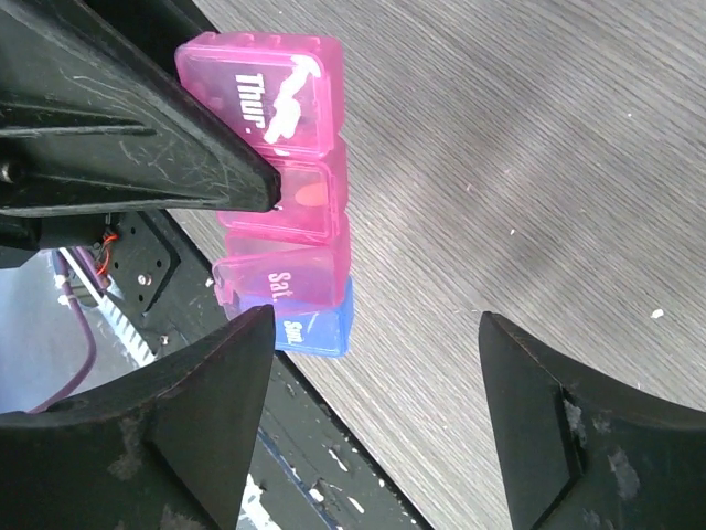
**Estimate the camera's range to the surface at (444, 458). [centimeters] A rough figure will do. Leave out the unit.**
29

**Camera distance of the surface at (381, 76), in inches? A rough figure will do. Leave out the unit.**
11

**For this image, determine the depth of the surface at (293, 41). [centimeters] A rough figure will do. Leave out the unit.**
12

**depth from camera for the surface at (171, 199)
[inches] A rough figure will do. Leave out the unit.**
5

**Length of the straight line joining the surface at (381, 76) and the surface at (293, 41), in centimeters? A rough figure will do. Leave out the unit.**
18

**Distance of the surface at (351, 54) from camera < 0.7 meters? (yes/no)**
Yes.

